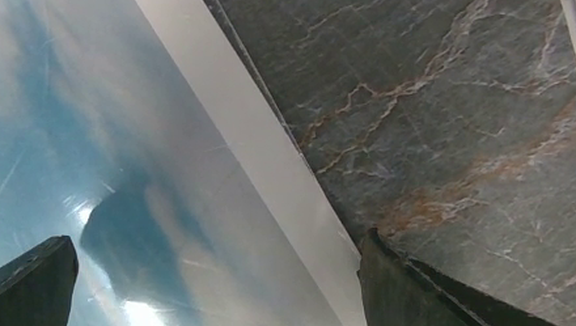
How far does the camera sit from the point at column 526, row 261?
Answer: 6.1 inches
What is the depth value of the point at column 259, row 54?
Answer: 5.9 inches
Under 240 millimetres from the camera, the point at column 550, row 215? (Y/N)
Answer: Y
